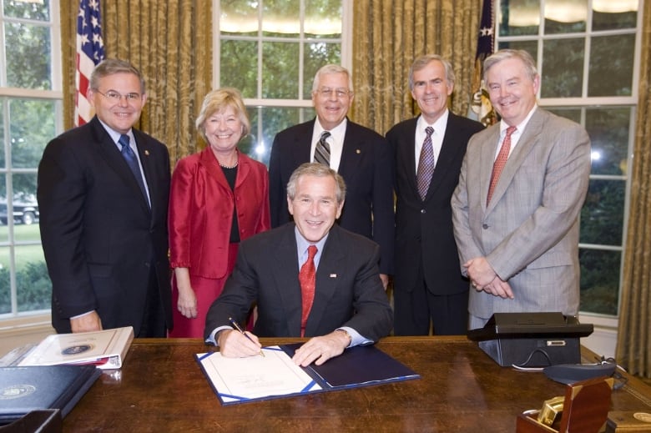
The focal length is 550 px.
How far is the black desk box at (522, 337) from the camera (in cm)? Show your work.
Opposite edges: (468, 333), (592, 333)
Actual span ≈ 37.9 cm
Span in the image = 592 − 468 = 124 px
Distance from the camera = focal length × actual span / span in the image = 550 × 37.9 / 124 = 168.1 cm
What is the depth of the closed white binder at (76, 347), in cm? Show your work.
Opposite edges: (18, 363), (128, 350)
Actual span ≈ 33.2 cm
Span in the image = √((128 − 18)² + (363 − 350)²) = 111 px
Distance from the camera = focal length × actual span / span in the image = 550 × 33.2 / 111 = 164.5 cm
